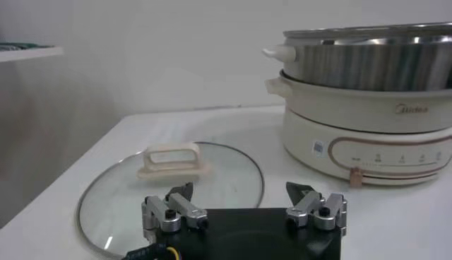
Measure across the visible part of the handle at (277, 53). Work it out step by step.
Real size: about 5.2 cm
Edges: (263, 53), (295, 53)
Apparent size = 295 - 263 = 32 px
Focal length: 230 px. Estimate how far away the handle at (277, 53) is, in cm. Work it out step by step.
Depth = focal length * real size / apparent size = 230 * 5.2 / 32 = 37.4 cm
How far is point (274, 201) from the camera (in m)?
0.333
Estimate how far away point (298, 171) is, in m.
0.398
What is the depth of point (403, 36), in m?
0.258
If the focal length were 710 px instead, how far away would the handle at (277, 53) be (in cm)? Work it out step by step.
Depth = focal length * real size / apparent size = 710 * 5.2 / 32 = 115.4 cm
